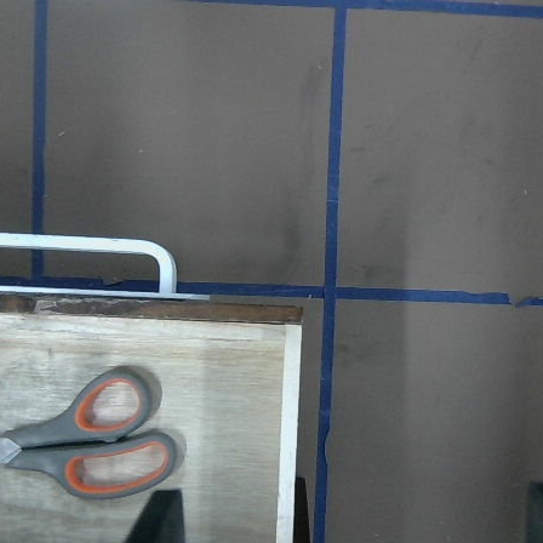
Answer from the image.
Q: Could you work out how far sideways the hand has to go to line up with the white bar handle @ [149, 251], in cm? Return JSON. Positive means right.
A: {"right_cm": -10.6}
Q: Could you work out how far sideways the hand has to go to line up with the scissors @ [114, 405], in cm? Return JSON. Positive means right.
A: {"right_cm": -13.8}
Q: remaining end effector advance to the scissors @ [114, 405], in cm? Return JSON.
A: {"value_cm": 19.8}
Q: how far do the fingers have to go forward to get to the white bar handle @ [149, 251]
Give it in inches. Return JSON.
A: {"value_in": 6.9}
